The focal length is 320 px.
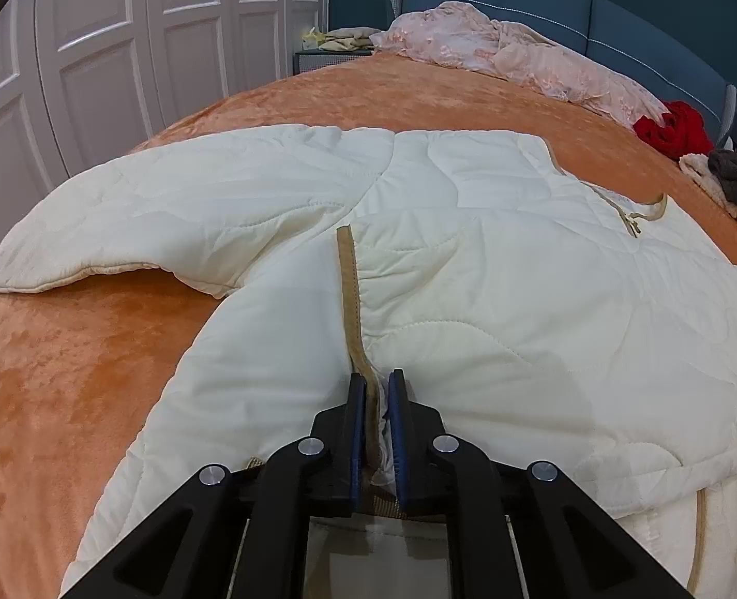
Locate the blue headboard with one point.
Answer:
[637, 41]

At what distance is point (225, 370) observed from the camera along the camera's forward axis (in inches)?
4.18

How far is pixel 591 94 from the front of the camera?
27.79 inches

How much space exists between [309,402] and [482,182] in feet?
0.594

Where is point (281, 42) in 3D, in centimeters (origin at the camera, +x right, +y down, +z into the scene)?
(-42.8, -124.7, 113.8)

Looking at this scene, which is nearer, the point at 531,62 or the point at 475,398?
the point at 475,398

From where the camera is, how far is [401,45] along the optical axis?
0.899 meters

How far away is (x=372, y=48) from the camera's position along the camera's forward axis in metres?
1.170

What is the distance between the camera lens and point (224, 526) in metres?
0.051

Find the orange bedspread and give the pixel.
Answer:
(64, 372)

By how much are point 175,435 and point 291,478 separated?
0.055 meters

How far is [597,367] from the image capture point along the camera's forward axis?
0.109 meters

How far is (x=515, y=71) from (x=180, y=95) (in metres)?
1.147

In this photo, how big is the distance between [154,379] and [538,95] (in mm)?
1058

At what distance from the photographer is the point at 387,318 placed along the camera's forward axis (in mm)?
127

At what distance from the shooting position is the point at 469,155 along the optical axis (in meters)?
0.225

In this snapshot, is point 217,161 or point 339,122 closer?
point 217,161

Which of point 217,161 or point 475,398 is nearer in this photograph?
point 475,398

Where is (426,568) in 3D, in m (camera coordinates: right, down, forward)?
(0.018, 0.085, 0.073)
